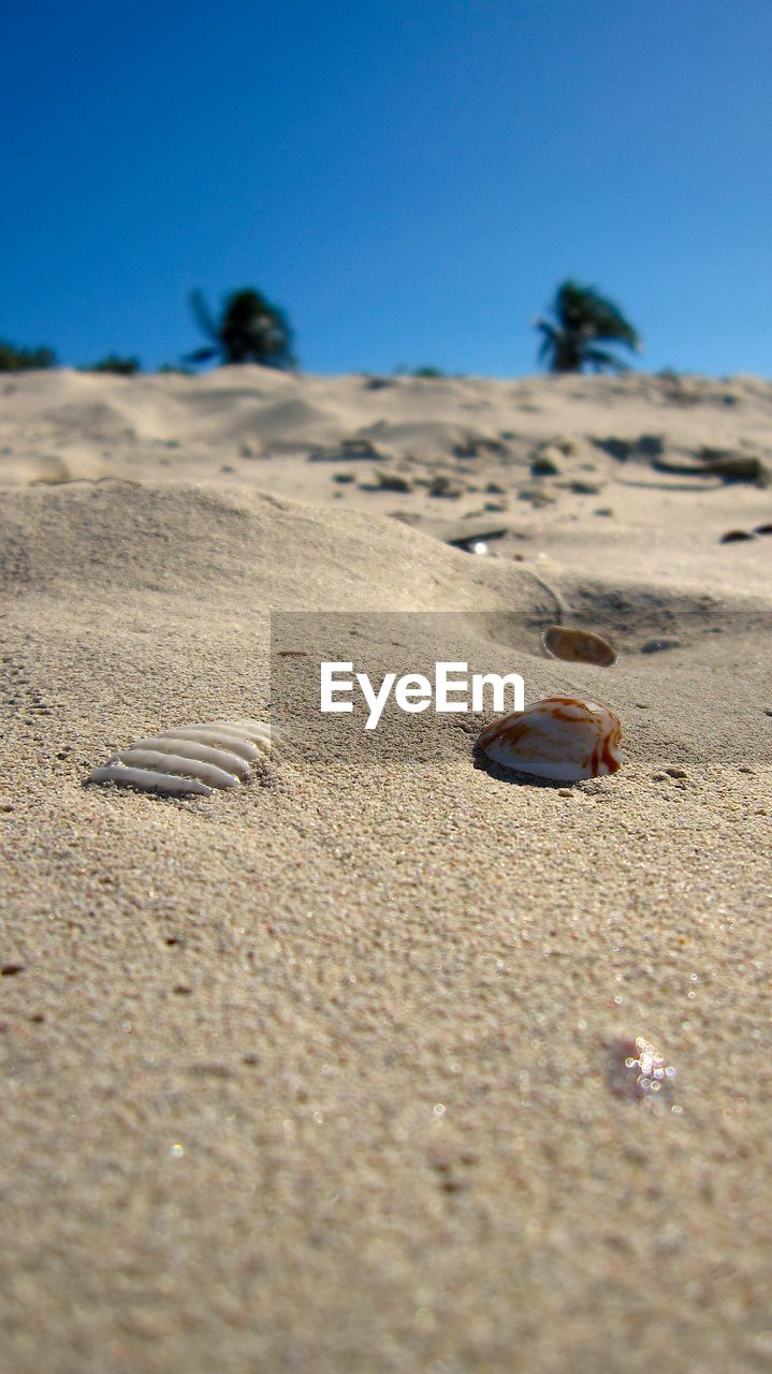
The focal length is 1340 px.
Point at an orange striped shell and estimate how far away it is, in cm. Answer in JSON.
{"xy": [556, 740], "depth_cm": 27.4}
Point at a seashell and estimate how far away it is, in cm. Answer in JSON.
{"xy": [190, 759], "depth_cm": 26.1}
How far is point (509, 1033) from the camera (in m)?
0.20
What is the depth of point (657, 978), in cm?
20.8
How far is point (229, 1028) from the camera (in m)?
0.20
